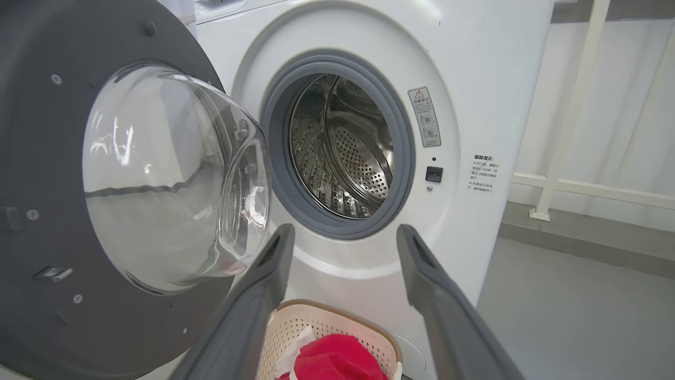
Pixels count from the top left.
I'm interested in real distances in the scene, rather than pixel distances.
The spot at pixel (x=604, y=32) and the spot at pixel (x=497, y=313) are 93 cm apart.
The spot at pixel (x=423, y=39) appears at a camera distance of 30 cm.
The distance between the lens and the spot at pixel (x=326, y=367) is 42 cm.
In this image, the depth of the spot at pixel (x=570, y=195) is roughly 97 cm.
